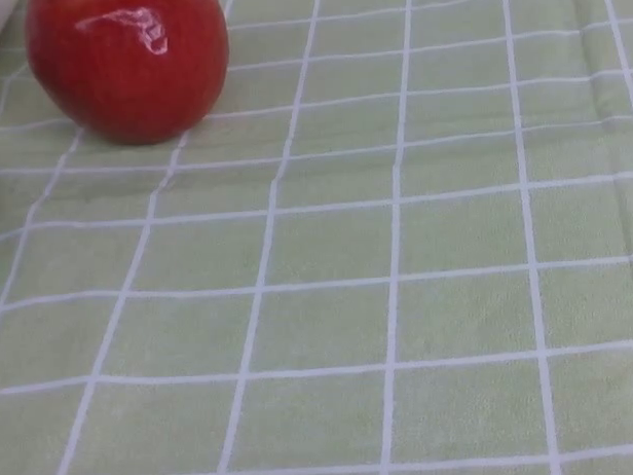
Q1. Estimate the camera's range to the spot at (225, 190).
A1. 38.1cm

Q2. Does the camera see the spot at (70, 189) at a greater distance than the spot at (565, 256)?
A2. Yes

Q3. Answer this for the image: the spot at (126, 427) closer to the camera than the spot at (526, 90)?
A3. Yes

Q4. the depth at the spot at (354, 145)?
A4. 39.2cm

